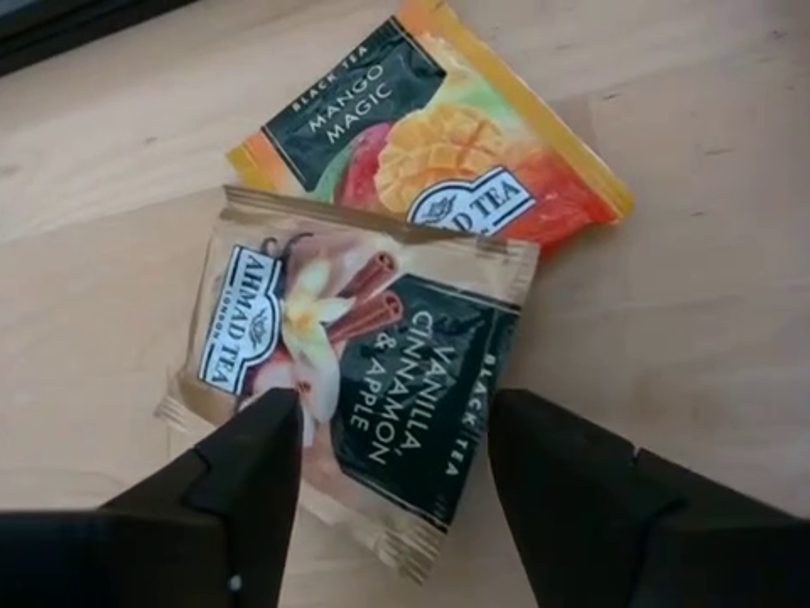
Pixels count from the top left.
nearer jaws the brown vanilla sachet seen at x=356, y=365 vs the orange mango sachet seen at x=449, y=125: the brown vanilla sachet
